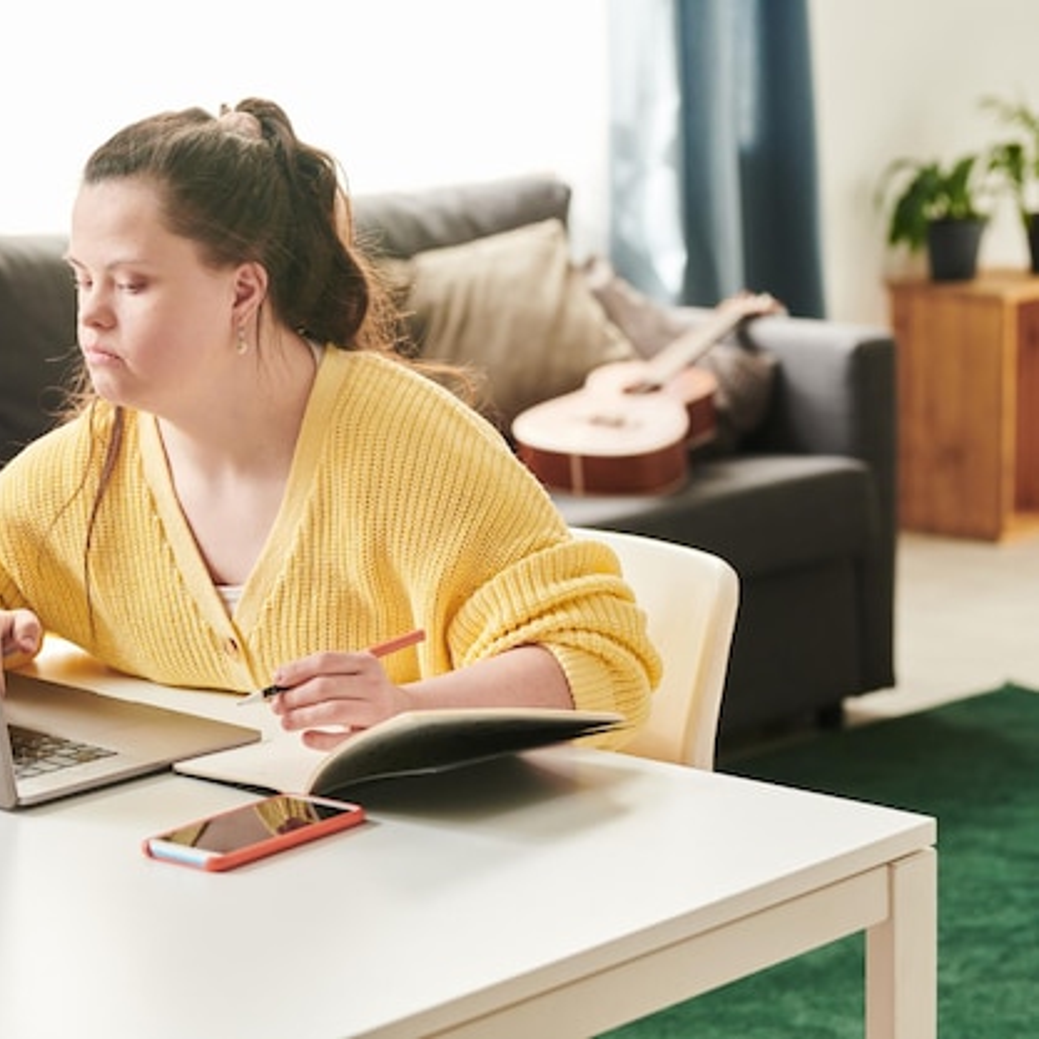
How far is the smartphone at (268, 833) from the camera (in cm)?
154.6
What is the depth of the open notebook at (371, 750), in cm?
158.9
